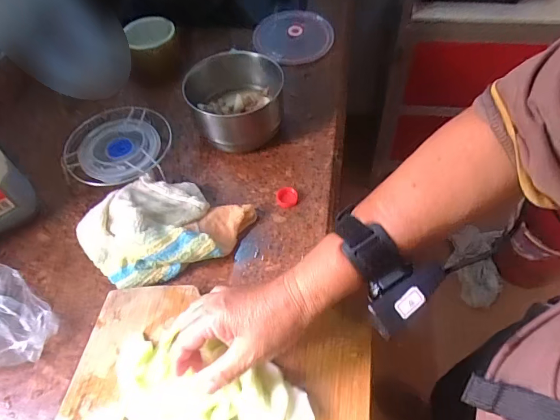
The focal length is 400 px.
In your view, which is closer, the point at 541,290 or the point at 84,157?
the point at 84,157

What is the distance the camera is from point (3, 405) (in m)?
0.415

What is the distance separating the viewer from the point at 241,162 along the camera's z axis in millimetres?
592

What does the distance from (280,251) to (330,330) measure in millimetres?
131

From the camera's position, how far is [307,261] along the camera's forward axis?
33.2 cm

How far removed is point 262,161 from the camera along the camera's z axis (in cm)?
59.4

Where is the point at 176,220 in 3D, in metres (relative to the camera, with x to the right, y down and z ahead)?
(-0.126, 0.013, 0.486)

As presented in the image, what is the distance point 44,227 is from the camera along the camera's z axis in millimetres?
536

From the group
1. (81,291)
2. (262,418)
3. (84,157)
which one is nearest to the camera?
(262,418)

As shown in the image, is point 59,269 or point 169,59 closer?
point 59,269

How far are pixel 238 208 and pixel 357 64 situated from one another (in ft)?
2.346

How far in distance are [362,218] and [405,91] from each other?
90.7 cm

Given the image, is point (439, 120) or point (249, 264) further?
point (439, 120)

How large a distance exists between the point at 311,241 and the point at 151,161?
243 millimetres

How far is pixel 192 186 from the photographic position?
1.747 ft

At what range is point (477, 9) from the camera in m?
0.921

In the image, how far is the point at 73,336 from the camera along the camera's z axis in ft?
1.486

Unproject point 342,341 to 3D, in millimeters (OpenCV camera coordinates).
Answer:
(63, 132, 402)

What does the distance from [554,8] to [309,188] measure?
0.855 meters

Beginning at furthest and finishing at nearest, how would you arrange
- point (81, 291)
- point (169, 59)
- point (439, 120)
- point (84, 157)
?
point (439, 120), point (169, 59), point (84, 157), point (81, 291)

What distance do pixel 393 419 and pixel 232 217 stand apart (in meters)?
0.707

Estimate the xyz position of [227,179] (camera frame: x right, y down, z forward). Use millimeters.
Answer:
(-76, -44, 575)

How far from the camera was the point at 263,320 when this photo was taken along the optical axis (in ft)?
1.046
